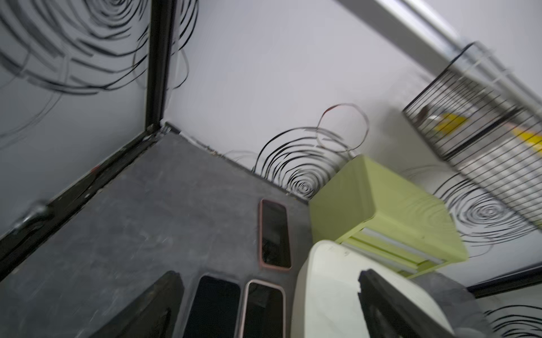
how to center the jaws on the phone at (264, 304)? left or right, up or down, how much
0.8 centimeters to the left and 24.0 centimeters down
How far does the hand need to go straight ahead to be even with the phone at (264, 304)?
12.5 centimeters
